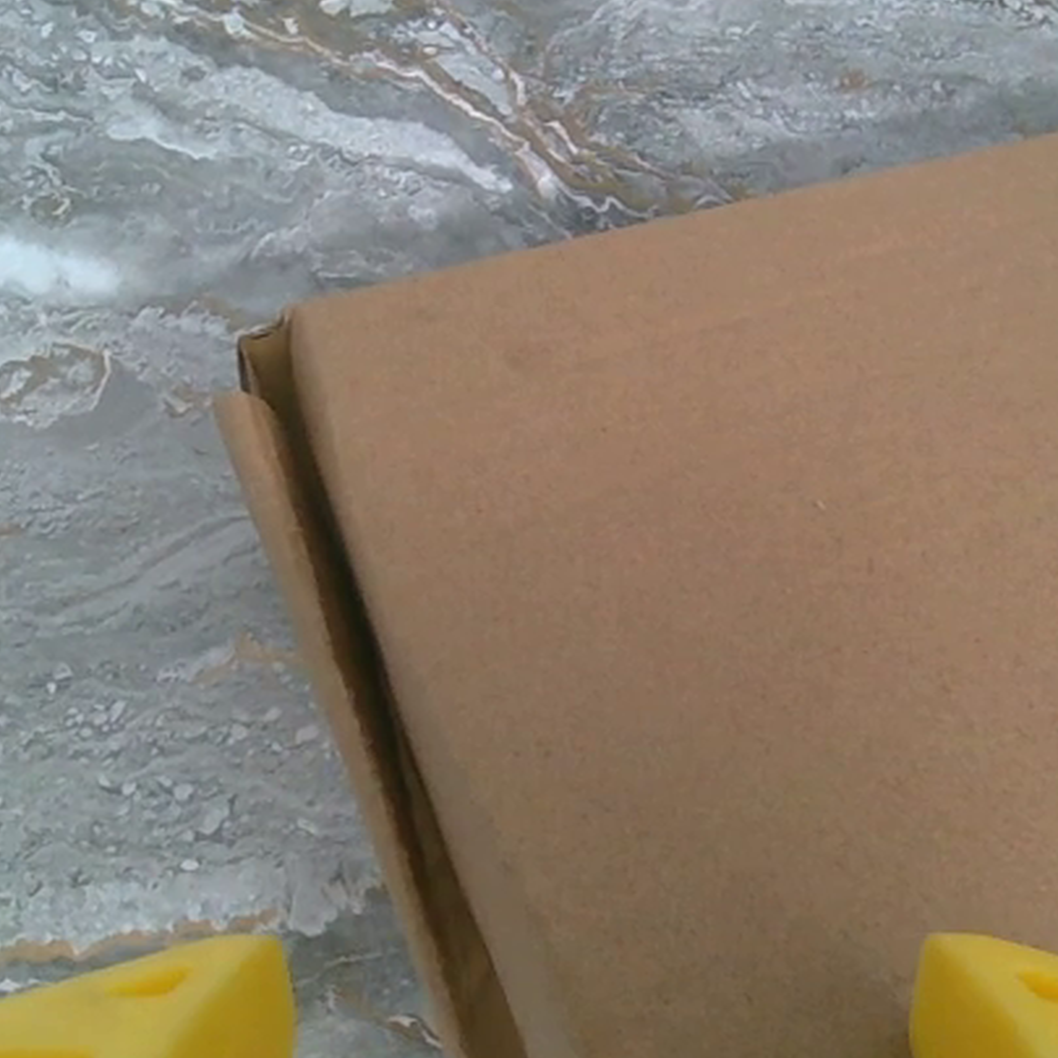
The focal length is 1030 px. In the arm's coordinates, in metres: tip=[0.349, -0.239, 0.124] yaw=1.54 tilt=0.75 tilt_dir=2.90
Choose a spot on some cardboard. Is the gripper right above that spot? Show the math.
Cardboard: at (803, 581)
Going straight down, the gripper lands at: (584, 986)
Offset right in the image ≈ 0.029 m
Offset up in the image ≈ 0.047 m
Image right, in the arm's axes = (cos(yaw), sin(yaw)) = (cos(1.54), sin(1.54)) = (0.031, 1.000)
Image up, in the arm's axes = (-sin(yaw), cos(yaw)) = (-1.000, 0.031)
Move = offset right × image right + offset up × image up = 0.029 × (0.031, 1.000) + 0.047 × (-1.000, 0.031) = (-0.046, 0.030) m
New position = tip + move = (0.349, -0.239) + (-0.046, 0.030) = (0.303, -0.209) m
Length of the move = √((-0.046)² + 0.030²) = 0.055 m
Lined up (within 0.02 m)? 0.055 ≥ 0.02, so no
